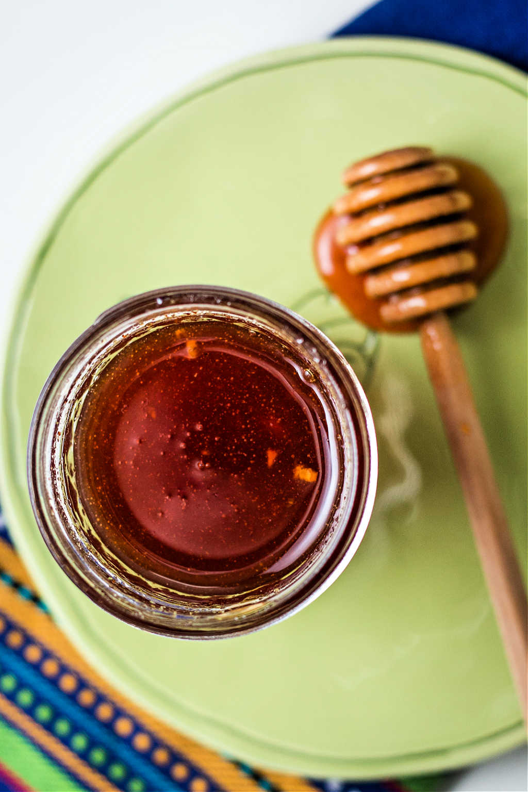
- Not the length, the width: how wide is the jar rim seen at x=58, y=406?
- Around 7.3 centimetres
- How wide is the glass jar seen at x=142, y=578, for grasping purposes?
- Around 7.4 centimetres
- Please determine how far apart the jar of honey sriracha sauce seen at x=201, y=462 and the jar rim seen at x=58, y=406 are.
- Around 3.3 centimetres
